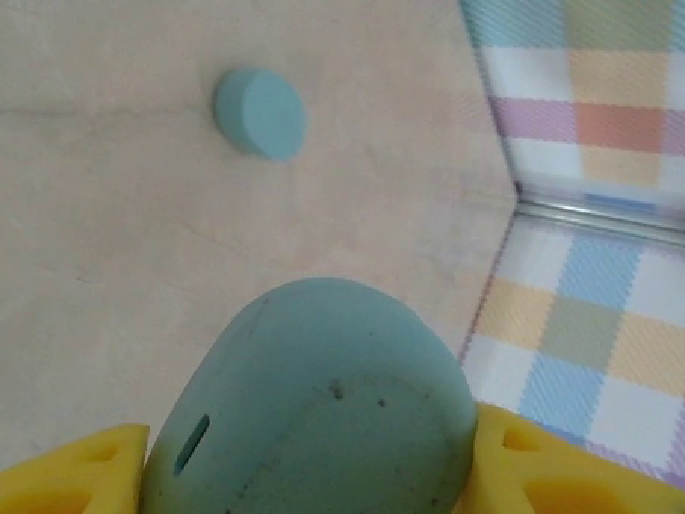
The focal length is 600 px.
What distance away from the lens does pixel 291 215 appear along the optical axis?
0.395m

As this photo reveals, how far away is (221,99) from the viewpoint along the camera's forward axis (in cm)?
30.3

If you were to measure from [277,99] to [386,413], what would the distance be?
0.262 m

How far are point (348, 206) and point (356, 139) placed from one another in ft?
0.166

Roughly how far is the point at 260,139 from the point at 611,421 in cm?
66.1

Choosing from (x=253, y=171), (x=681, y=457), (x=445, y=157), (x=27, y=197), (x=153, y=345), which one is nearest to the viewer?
(x=27, y=197)

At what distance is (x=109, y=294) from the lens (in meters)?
0.281

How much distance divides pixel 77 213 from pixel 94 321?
0.055 meters

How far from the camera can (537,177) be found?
85.4cm

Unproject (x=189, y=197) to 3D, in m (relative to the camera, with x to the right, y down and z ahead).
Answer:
(-0.082, -0.032, 0.310)

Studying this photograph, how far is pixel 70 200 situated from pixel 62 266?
0.030m

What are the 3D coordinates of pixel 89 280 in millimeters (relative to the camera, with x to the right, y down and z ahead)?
(-118, 11, 269)

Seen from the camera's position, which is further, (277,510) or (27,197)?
(27,197)

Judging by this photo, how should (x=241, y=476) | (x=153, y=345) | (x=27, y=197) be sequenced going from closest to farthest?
(x=241, y=476) → (x=27, y=197) → (x=153, y=345)

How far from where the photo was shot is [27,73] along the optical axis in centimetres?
21.8

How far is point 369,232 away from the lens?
0.497 metres

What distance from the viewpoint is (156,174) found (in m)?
0.287

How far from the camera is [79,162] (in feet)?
0.815

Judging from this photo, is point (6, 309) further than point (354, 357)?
Yes

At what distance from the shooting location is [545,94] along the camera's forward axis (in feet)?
2.187

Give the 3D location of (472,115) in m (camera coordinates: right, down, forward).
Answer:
(0.136, -0.150, 0.634)

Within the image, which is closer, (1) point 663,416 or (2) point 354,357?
(2) point 354,357

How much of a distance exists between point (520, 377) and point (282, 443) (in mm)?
819
